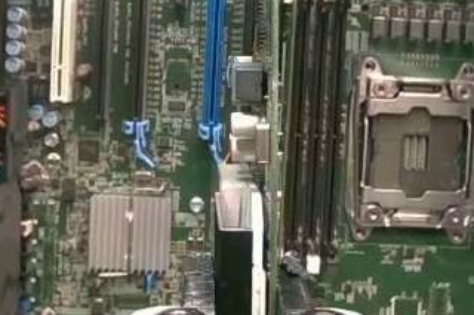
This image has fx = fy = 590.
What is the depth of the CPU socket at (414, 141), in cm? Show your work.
Physical span ~ 8.4 cm
Opposite edges: (410, 227), (418, 77)
Span in pixels = sqrt((418 - 410)**2 + (227 - 77)**2) = 150 px
Depth = focal length * physical span / span in pixels = 590 * 8.4 / 150 = 33.0 cm
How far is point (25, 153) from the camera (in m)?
0.323
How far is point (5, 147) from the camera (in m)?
0.300
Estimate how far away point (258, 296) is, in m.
0.126
